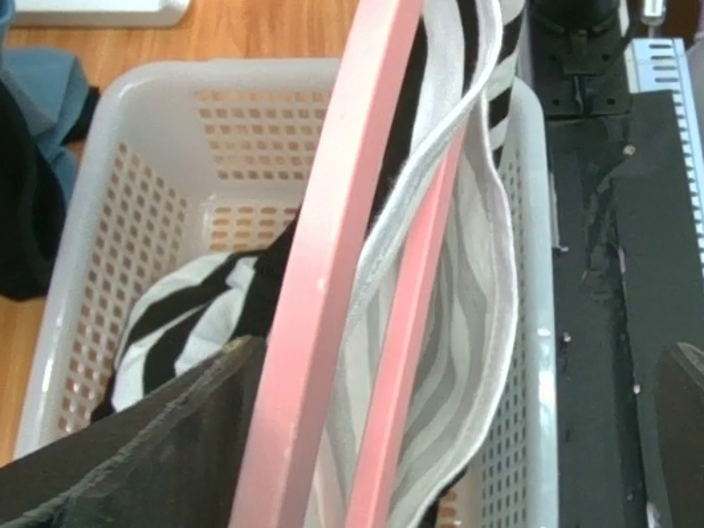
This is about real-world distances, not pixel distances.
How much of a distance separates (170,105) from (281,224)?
109 mm

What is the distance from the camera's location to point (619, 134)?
0.604 metres

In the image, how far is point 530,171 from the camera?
1.601ft

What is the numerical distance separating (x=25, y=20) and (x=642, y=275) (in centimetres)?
50.4

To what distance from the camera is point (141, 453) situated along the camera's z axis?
100mm

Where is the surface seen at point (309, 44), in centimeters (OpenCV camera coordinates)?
(-3.0, -16.9, 67.2)

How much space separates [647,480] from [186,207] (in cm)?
34.7

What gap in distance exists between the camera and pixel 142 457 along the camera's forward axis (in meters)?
0.100

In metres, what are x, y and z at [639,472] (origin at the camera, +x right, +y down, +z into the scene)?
(0.177, 0.128, 0.508)

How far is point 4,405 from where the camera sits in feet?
1.887

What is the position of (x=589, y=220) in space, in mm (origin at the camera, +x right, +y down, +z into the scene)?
(165, -30, 580)

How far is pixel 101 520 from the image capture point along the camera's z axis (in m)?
0.089

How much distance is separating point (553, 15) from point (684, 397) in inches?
21.13

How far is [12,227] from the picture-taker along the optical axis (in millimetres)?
506

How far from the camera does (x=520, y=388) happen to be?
0.458 m

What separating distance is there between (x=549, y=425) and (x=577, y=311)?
149 millimetres

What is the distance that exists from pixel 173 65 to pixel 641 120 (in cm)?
32.7

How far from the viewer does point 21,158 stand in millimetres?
468
